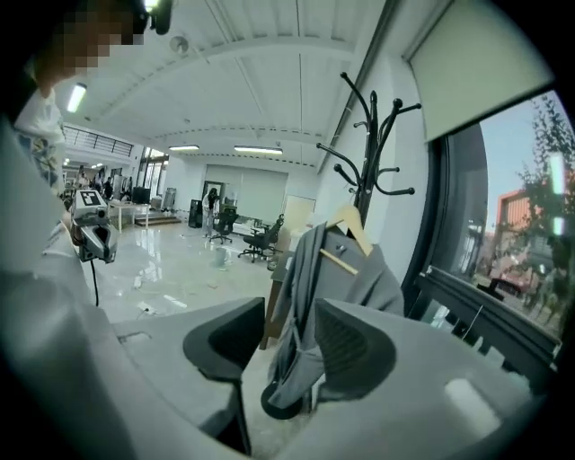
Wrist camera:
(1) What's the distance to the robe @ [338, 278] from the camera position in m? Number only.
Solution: 0.33
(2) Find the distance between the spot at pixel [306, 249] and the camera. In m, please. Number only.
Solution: 0.49
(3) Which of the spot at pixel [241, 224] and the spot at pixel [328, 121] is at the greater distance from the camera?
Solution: spot at pixel [241, 224]
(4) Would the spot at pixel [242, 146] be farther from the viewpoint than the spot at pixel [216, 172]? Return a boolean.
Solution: false
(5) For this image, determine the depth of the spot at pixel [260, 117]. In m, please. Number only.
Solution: 2.14
